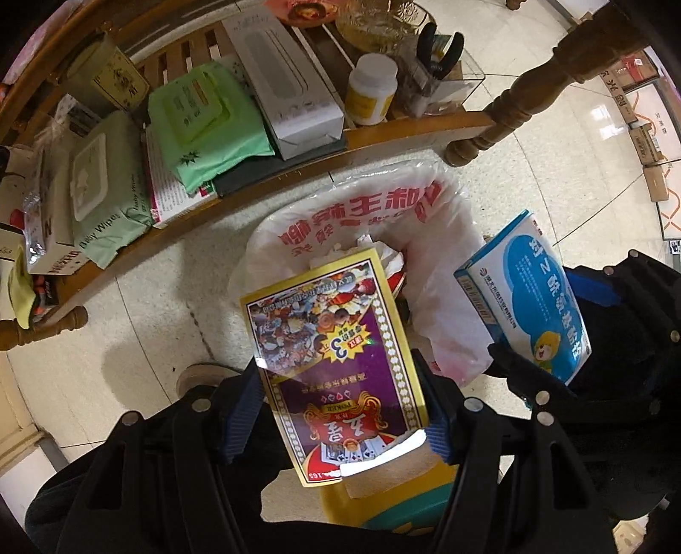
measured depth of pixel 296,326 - 0.094 meters.
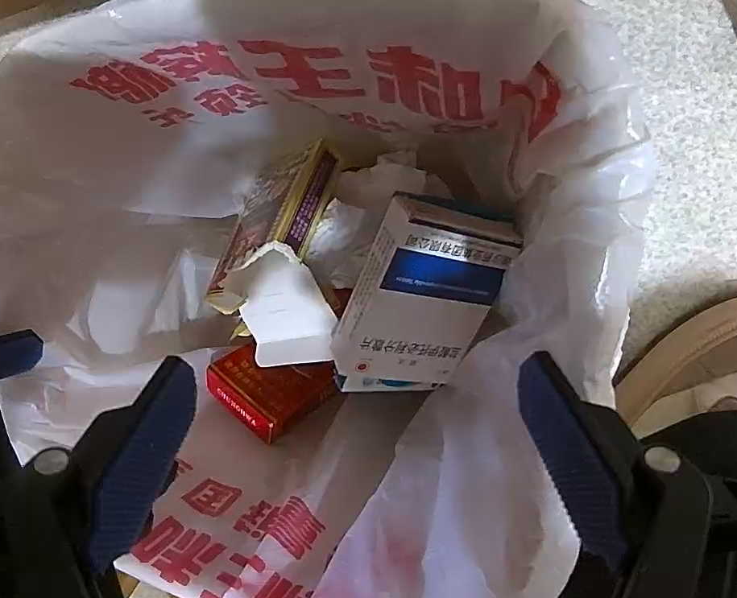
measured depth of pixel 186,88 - 0.170 meters.
